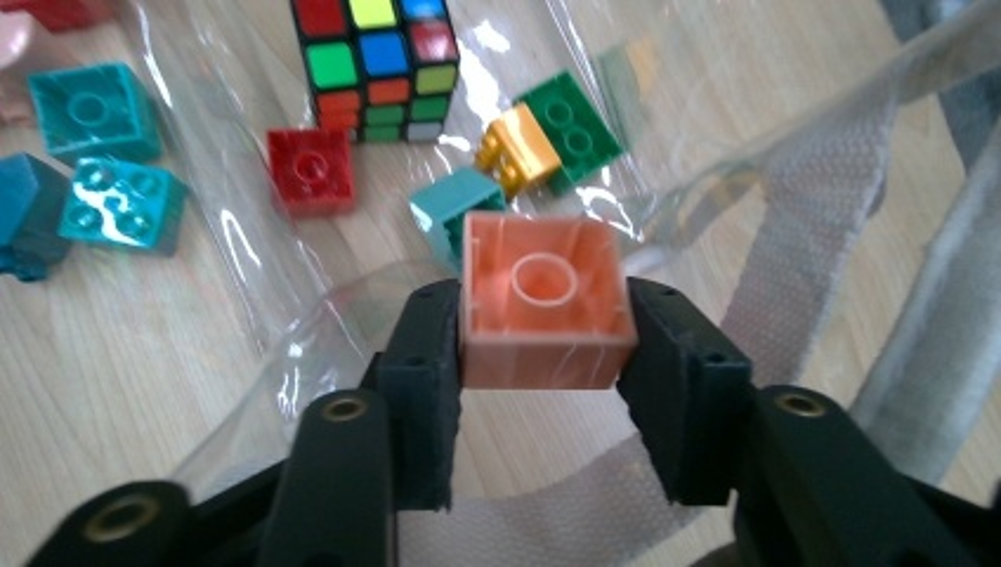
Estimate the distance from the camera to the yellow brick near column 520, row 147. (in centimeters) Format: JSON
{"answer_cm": 21.8}
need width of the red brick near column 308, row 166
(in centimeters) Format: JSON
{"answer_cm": 3.2}
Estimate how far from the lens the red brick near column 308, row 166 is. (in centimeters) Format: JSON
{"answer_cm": 20.9}
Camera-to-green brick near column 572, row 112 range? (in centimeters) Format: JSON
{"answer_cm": 23.5}
